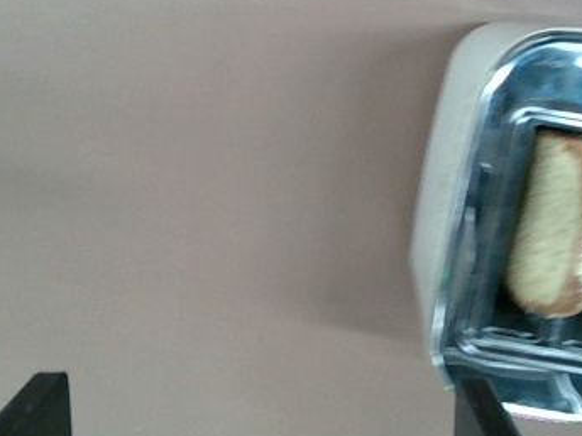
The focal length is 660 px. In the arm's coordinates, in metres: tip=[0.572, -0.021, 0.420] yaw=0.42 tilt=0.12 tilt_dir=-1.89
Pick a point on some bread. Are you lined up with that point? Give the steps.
Bread: at (562, 244)
Going straight down, the gripper lands at: (334, 124)
Error right in the picture ≈ 0.141 m
Error up in the picture ≈ -0.039 m
Picture right, in the arm's axes = (cos(yaw), sin(yaw)) = (cos(0.42), sin(0.42)) = (0.913, 0.408)
Picture up, in the arm's axes = (-sin(yaw), cos(yaw)) = (-0.408, 0.913)
Move = error right · picture right + error up · picture up = 0.141 · (0.913, 0.408) + (-0.039) · (-0.408, 0.913) = (0.145, 0.022) m
New position = tip + move = (0.572, -0.021) + (0.145, 0.022) = (0.717, 0.001) m
Length of the move = √(0.145² + 0.022²) = 0.147 m
Lined up (within 0.02 m)? 0.147 ≥ 0.02, so no
